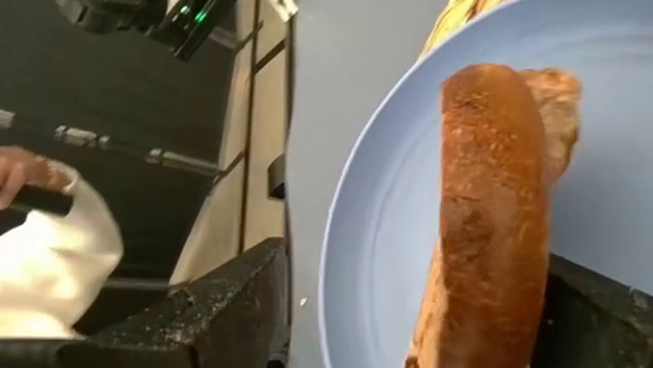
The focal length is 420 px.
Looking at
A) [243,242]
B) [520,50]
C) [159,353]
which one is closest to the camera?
[159,353]

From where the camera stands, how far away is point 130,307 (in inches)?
98.62

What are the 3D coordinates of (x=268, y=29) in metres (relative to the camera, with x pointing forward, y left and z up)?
(2.462, 0.334, 0.902)

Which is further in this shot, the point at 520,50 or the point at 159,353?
the point at 520,50

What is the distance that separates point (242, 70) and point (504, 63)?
2604 millimetres

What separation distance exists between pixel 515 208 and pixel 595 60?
9.5cm

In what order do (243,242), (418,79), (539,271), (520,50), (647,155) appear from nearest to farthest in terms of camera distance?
(539,271)
(647,155)
(520,50)
(418,79)
(243,242)

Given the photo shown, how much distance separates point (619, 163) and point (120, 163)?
2.381 metres

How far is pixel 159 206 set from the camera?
2316 mm

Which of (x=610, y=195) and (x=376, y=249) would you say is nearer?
(x=610, y=195)

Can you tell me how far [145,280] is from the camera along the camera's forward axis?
2.323 metres

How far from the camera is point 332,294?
197mm

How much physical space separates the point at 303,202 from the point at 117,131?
86.46 inches

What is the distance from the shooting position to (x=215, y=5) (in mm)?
534

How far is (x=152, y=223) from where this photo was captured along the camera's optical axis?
7.566ft

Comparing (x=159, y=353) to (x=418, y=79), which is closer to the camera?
(x=159, y=353)

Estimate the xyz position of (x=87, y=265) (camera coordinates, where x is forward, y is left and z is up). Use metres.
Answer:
(0.670, 0.371, -0.128)

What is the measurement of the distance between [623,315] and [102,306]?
2781 mm

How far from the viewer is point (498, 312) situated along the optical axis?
7.3cm

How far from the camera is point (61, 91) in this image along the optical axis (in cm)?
209.8

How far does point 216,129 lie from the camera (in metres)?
2.503

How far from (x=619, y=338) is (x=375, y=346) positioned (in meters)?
0.135

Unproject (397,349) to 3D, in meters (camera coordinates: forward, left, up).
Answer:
(0.181, -0.031, -0.072)
